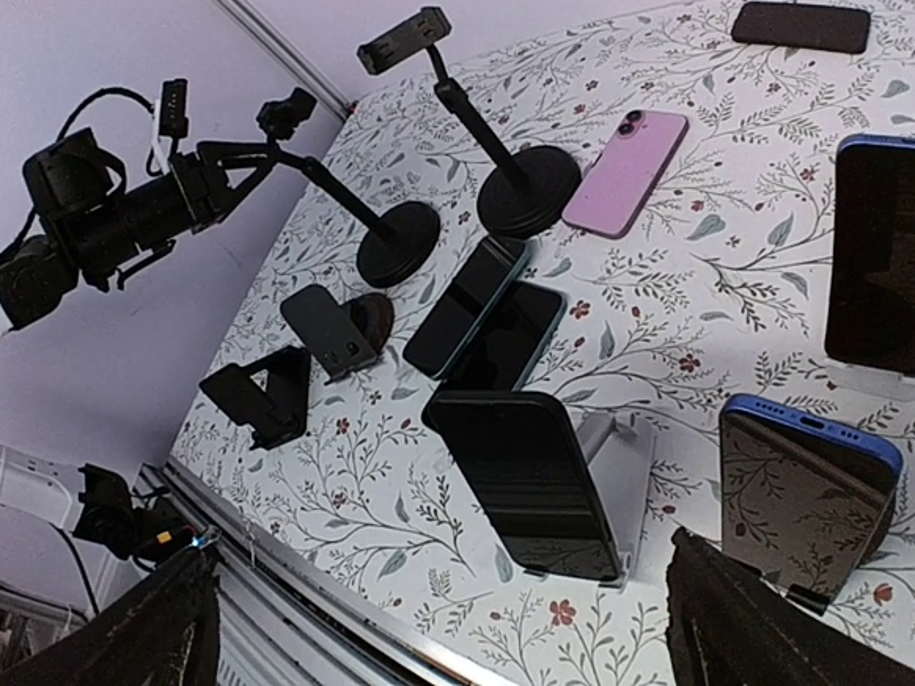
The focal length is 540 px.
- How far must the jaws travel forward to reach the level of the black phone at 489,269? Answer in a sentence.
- In the gripper's forward direction, the gap from the tips to the black phone at 489,269 measures 39.1 centimeters.
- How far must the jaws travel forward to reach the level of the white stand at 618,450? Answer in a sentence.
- In the gripper's forward direction, the gap from the tips to the white stand at 618,450 measures 19.5 centimeters.
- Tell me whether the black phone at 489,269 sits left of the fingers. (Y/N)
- N
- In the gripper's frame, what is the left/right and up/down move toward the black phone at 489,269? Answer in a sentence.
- To line the gripper up with the black phone at 489,269 in its own frame, it should move 5.1 centimeters right and 9.0 centimeters down.
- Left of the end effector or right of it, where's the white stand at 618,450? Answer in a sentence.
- The white stand at 618,450 is positioned to the gripper's right.
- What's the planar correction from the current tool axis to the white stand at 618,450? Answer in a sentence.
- In the tool frame, pointing the fingers straight at the white stand at 618,450 calls for a shift of 12.1 centimeters right and 14.0 centimeters down.
